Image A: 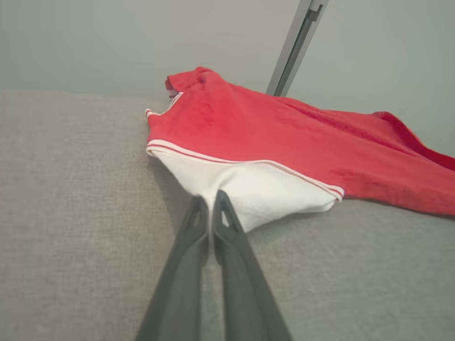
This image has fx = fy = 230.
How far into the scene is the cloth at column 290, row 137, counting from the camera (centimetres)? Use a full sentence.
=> The cloth at column 290, row 137 has a depth from the camera of 26.1 centimetres.
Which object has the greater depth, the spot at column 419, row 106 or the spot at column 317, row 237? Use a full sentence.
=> Out of the spot at column 419, row 106 and the spot at column 317, row 237, the one further from the camera is the spot at column 419, row 106.
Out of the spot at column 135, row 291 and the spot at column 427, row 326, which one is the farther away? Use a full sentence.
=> Of the spot at column 135, row 291 and the spot at column 427, row 326, the one farther from the camera is the spot at column 427, row 326.
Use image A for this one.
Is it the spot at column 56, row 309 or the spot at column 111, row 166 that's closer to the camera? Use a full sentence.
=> The nearer to the camera, of the spot at column 56, row 309 and the spot at column 111, row 166, is the spot at column 56, row 309.
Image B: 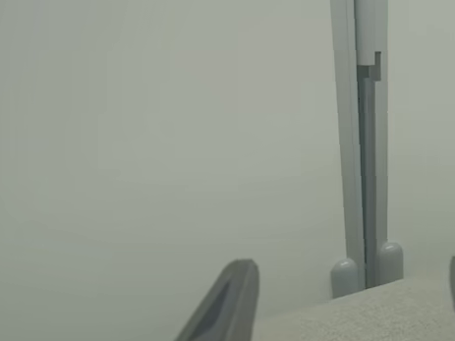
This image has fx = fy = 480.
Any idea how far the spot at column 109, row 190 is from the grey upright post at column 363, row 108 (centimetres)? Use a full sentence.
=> Taking depth into account, the spot at column 109, row 190 and the grey upright post at column 363, row 108 are 31.0 centimetres apart.
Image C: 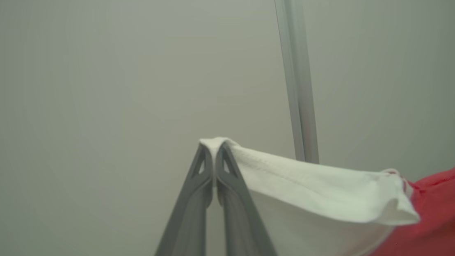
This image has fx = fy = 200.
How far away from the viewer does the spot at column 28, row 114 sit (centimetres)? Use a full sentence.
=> Measured from the camera, the spot at column 28, row 114 is 29.9 centimetres away.
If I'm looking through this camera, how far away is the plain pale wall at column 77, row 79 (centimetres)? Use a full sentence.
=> The camera sees the plain pale wall at column 77, row 79 at a depth of 31.2 centimetres.
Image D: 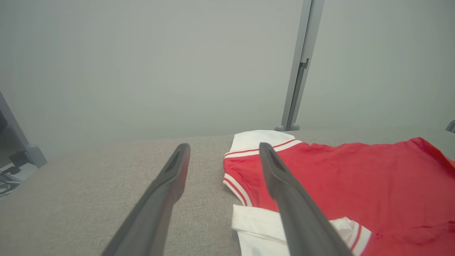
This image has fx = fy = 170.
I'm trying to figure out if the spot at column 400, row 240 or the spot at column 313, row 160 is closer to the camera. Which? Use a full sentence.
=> Depth-wise, of the spot at column 400, row 240 and the spot at column 313, row 160, the nearer is the spot at column 400, row 240.
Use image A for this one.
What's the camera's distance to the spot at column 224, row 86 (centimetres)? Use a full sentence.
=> The depth of the spot at column 224, row 86 is 27.6 centimetres.
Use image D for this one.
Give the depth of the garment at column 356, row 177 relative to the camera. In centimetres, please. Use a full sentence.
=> The estimated depth of the garment at column 356, row 177 from the camera is 26.9 centimetres.
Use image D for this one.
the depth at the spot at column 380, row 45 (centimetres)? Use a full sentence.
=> Looking through the camera, the spot at column 380, row 45 is about 62.2 centimetres away.
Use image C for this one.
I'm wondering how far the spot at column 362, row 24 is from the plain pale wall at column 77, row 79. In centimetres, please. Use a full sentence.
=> The 3D distance between the plain pale wall at column 77, row 79 and the spot at column 362, row 24 comes to 55.7 centimetres.
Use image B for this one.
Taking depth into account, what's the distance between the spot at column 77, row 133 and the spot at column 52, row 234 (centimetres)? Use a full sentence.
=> Between the spot at column 77, row 133 and the spot at column 52, row 234, the distance is 10.7 centimetres.
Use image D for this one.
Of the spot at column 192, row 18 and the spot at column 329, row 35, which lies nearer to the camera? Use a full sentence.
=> Between the spot at column 329, row 35 and the spot at column 192, row 18, the nearer to the camera turns out to be the spot at column 192, row 18.
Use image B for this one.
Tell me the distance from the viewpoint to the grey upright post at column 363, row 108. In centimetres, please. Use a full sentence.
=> In camera coordinates, the grey upright post at column 363, row 108 has a depth of 60.6 centimetres.
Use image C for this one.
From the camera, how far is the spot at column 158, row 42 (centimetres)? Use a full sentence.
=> The spot at column 158, row 42 sits 33.6 centimetres from the camera.
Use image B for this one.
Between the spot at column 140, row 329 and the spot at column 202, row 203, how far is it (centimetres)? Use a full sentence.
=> From the spot at column 202, row 203 to the spot at column 140, row 329 it is 16.8 centimetres.
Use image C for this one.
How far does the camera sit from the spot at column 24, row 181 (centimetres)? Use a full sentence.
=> In camera coordinates, the spot at column 24, row 181 has a depth of 30.8 centimetres.
